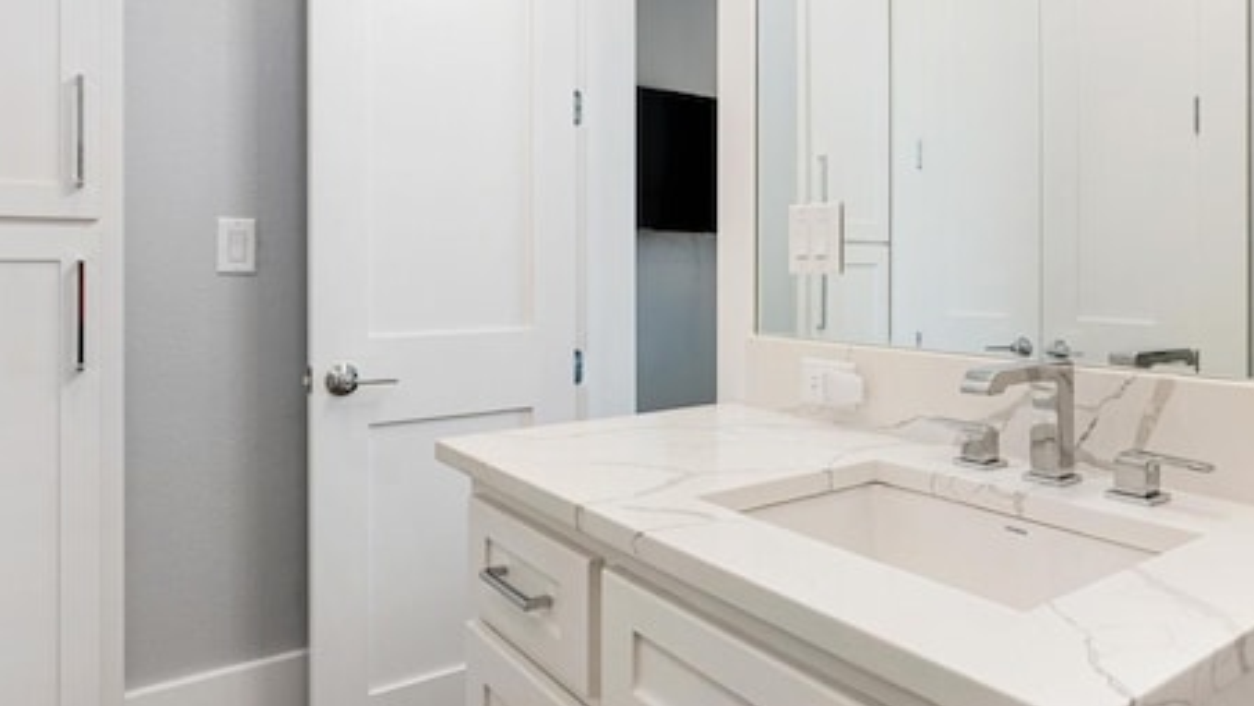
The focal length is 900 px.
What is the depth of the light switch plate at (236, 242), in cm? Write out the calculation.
Edge pixels: (236, 217), (237, 275)
Physical size ≈ 12.1 cm
Size in pixels = √((237 − 236)² + (275 − 217)²) = 58 px
Depth = focal length × physical size ÷ size in pixels = 900 × 12.1 ÷ 58 = 187.8 cm
